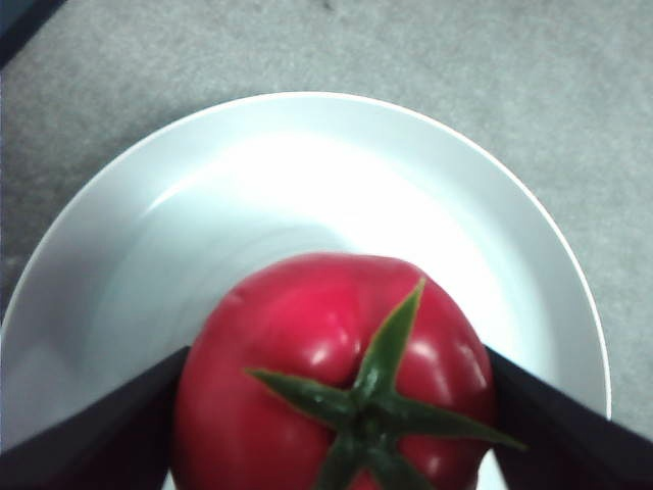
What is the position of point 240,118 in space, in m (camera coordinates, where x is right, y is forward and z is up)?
(-0.031, 0.155, 0.042)

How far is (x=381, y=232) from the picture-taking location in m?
0.168

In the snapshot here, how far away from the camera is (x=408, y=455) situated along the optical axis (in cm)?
9.8

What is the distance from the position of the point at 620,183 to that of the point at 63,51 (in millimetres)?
221

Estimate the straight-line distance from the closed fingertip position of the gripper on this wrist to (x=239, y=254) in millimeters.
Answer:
55

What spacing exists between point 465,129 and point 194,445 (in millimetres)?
149

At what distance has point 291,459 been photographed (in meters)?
0.093

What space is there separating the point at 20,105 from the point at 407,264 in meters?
0.144

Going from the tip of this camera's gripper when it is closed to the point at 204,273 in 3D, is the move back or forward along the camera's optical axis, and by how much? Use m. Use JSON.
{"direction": "forward", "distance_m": 0.032}

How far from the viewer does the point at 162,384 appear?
0.101 meters

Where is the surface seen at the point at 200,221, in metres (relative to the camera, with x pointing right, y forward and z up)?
(-0.045, 0.158, 0.008)

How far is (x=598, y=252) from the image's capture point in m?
0.186

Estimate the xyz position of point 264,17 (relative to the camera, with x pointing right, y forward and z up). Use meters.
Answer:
(-0.027, 0.180, 0.088)

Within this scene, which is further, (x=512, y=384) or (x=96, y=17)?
(x=96, y=17)

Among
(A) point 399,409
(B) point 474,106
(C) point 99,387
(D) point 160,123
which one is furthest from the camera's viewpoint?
(B) point 474,106

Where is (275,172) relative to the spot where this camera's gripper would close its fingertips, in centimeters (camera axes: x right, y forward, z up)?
(-2.2, 4.1, 5.6)

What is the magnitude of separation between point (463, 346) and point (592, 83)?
155mm

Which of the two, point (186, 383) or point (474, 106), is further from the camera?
point (474, 106)

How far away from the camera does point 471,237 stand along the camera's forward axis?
0.172m

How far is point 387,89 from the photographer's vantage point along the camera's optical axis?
18.3 cm

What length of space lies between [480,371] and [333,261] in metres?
0.042

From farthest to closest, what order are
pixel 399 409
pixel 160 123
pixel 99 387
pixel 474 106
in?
1. pixel 474 106
2. pixel 160 123
3. pixel 99 387
4. pixel 399 409

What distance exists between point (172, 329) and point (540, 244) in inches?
5.14

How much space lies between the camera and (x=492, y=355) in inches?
4.37

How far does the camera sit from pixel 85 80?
0.165 m

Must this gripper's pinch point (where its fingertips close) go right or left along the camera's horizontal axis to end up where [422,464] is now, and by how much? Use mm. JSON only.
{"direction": "right", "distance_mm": 18}

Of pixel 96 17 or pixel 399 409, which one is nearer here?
pixel 399 409
